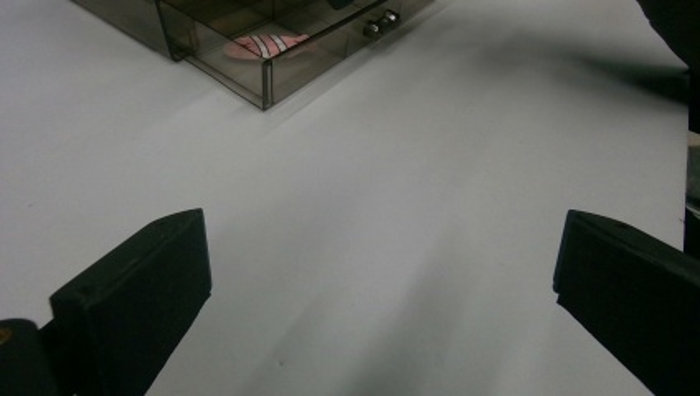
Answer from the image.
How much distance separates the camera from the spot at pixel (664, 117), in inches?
approximately 10.0 in
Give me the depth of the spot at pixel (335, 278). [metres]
approximately 0.146 m
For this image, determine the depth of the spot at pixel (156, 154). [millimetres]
approximately 176 mm
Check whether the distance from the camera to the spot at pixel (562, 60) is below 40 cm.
yes
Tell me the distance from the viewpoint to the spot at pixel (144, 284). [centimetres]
approximately 6.4 cm
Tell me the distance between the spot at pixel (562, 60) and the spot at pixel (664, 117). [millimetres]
approximately 84 mm
